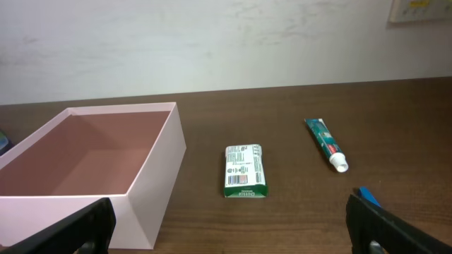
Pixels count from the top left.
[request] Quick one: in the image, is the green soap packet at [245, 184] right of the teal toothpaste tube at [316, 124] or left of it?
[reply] Left.
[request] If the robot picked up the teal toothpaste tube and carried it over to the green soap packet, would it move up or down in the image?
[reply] Down.
